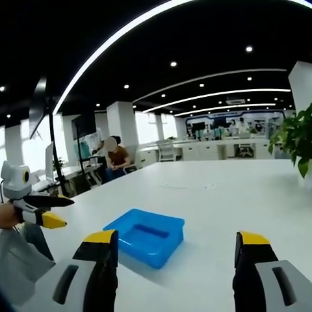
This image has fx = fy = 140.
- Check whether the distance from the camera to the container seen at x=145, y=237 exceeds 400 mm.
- no
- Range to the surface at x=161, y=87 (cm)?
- It's 378 cm away.
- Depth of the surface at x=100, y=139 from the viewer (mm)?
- 2731 mm or so.
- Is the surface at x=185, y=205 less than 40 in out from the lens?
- yes
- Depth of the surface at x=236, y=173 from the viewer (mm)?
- Around 648 mm.
